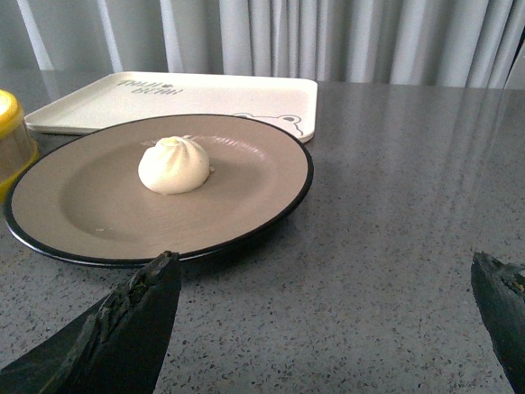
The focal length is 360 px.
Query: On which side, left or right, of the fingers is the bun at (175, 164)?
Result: Left, I think.
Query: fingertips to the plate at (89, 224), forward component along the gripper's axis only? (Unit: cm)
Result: 13.1 centimetres or so.
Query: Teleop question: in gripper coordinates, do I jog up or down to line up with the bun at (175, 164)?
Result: In the gripper frame, pointing straight at the bun at (175, 164) requires the gripper to move down.
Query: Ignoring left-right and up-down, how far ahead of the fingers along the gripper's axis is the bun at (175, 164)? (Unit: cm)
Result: 17.9 centimetres.
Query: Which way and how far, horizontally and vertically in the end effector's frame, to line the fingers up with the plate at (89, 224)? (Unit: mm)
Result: The gripper should go 152 millimetres to the left and 86 millimetres down.
